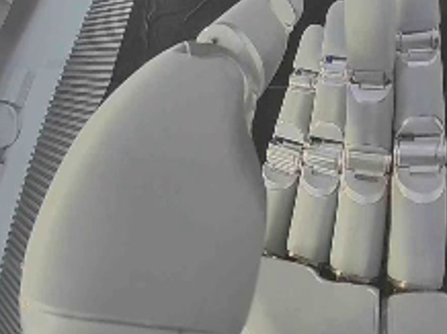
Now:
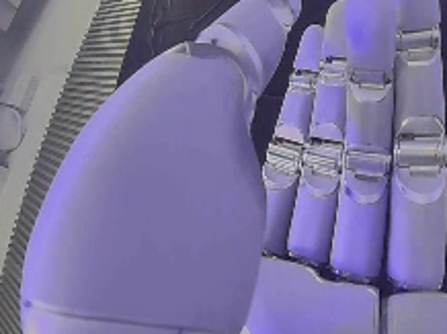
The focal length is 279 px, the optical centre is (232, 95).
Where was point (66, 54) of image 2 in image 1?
[61, 48]
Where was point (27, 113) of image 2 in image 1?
[23, 109]
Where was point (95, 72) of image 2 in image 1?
[90, 66]
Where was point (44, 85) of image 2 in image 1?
[39, 80]
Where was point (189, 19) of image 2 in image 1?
[183, 11]
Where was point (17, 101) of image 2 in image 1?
[12, 97]
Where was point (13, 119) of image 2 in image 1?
[9, 116]
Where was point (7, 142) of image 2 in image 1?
[3, 138]
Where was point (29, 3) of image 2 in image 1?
out of view
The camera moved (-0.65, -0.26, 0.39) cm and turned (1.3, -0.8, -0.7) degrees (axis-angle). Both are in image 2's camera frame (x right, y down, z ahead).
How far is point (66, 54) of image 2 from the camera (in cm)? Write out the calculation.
Match in image 1: (61, 48)
Lens distortion: too large to triangulate
Depth ≈ 130.0 cm
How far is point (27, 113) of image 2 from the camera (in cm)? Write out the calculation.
Match in image 1: (23, 109)
Lens distortion: too large to triangulate
Depth ≈ 130.7 cm
